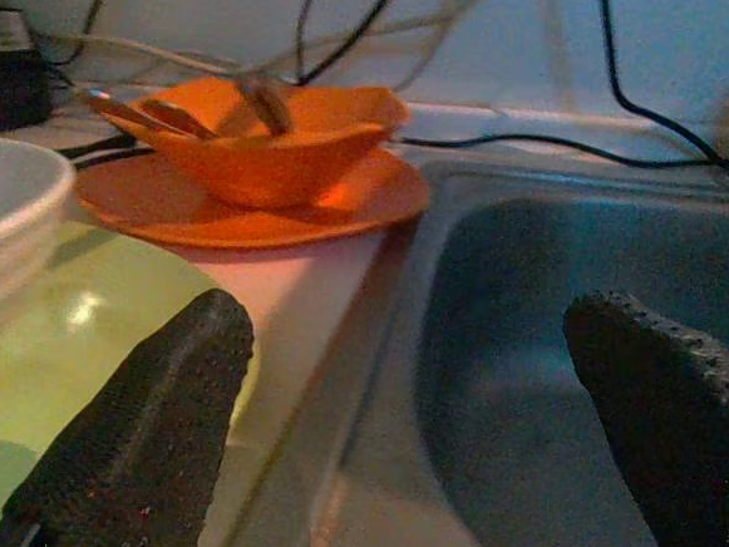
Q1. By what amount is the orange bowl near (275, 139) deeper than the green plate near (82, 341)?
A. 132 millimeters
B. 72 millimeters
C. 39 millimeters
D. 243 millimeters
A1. B

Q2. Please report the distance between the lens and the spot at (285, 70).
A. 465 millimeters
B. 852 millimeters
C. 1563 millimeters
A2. A

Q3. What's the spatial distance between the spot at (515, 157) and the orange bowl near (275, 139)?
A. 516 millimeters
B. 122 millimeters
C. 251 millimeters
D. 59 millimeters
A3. C

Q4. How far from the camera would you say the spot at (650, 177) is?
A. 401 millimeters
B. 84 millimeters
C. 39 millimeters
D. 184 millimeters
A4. A

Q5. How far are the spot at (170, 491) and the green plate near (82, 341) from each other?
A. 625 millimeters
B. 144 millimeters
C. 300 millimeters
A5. B

